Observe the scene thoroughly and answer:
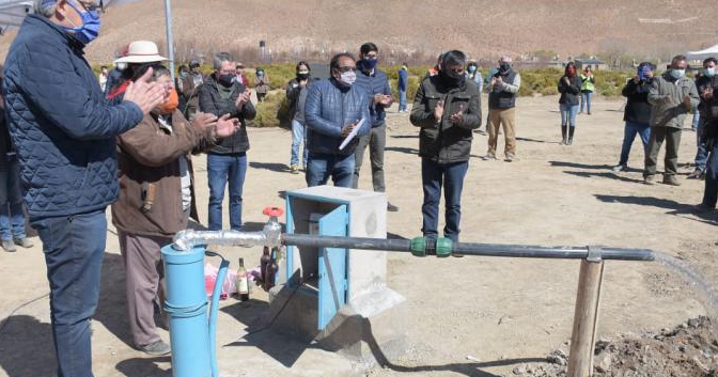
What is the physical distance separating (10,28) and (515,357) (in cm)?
1186

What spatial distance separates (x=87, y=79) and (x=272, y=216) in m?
1.65

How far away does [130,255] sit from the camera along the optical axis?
419cm

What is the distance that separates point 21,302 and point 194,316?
2.82 meters

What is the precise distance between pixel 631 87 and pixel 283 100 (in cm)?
993

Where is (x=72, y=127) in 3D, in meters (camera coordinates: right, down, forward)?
(-1.27, -0.27, 2.73)

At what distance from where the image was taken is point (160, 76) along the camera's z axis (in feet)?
13.3

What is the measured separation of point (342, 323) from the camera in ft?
13.3

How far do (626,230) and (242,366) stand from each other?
532cm

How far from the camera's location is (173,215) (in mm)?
4184

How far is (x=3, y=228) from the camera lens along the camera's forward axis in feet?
21.0

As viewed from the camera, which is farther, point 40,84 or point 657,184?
point 657,184

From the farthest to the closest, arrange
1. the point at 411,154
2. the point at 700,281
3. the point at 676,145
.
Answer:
the point at 411,154
the point at 676,145
the point at 700,281

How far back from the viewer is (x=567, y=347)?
4371 millimetres

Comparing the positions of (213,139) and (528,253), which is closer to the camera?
(528,253)

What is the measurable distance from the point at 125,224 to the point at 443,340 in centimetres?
235

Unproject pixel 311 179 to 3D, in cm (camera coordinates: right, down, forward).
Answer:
(-47, -8, 614)

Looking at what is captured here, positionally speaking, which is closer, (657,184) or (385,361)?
(385,361)

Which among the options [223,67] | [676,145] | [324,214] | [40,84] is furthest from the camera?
[676,145]

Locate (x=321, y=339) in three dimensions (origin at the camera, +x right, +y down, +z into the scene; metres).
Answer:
(-0.26, 1.01, 4.22)

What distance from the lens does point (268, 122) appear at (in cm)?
1754

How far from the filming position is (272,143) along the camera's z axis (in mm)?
14341

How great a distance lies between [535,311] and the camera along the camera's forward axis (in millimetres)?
5045
